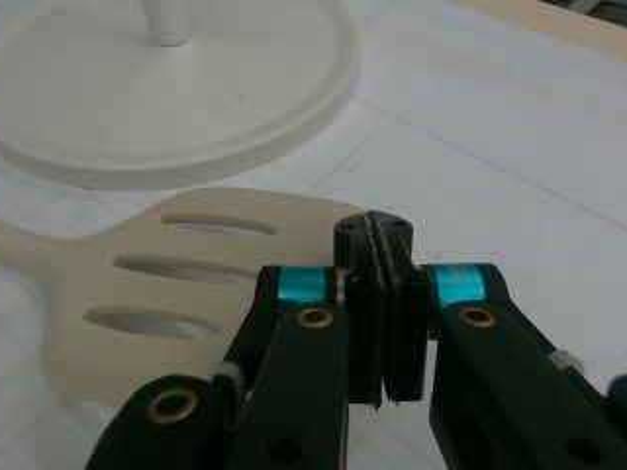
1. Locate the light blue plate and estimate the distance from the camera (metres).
not found
